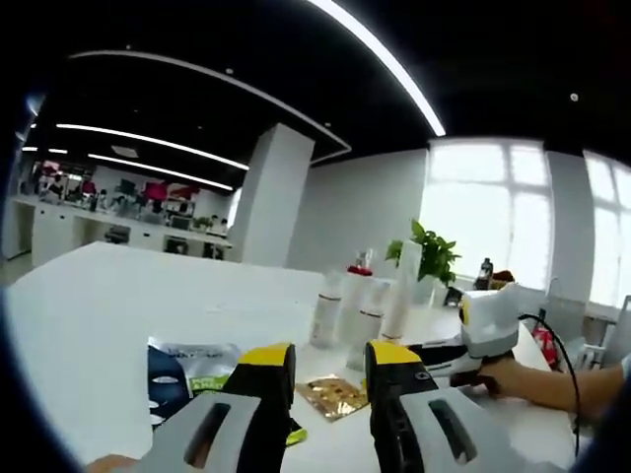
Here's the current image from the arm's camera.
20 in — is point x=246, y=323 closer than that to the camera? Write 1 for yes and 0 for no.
1
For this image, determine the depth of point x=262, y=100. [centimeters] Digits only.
232.1
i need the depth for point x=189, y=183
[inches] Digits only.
156.8
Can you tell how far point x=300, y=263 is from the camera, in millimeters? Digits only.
3851
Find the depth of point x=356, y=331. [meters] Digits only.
0.261
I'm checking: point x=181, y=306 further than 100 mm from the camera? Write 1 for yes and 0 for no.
1
